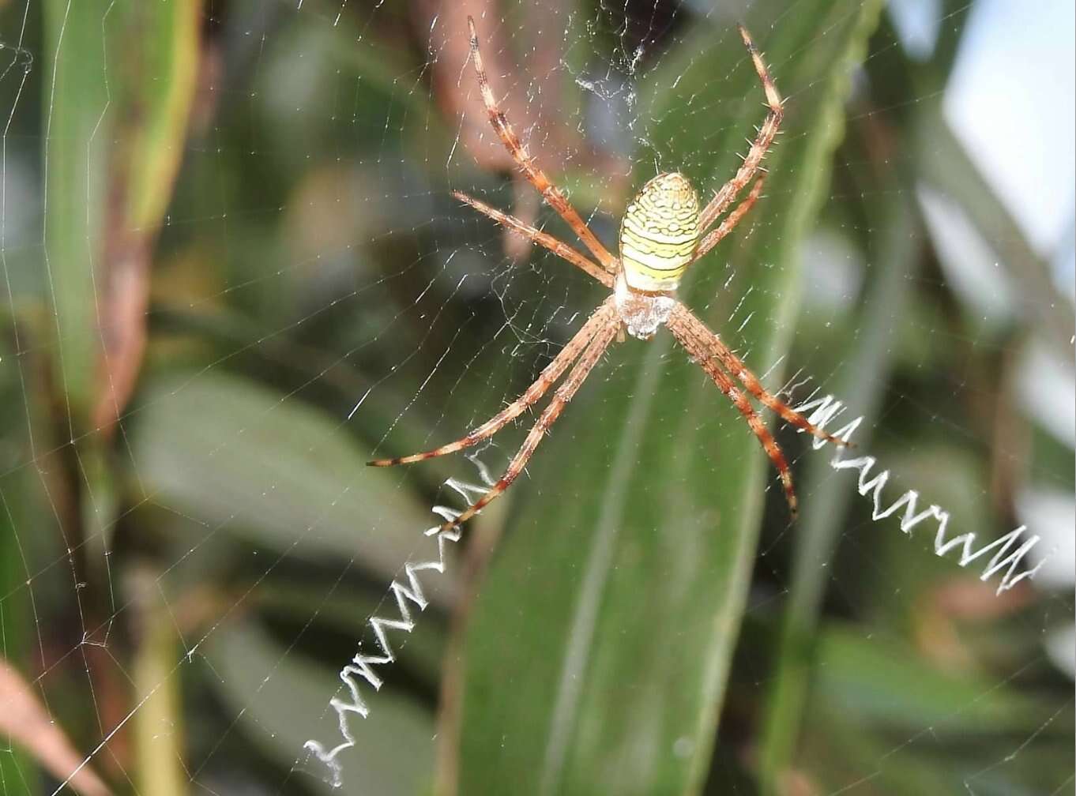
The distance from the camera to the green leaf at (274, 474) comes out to 3 in.
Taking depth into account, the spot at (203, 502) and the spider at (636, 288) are 2 in apart.
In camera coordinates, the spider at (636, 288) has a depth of 4 in.
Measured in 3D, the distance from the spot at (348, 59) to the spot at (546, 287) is 1 in.
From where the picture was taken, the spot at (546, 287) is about 4 in away.
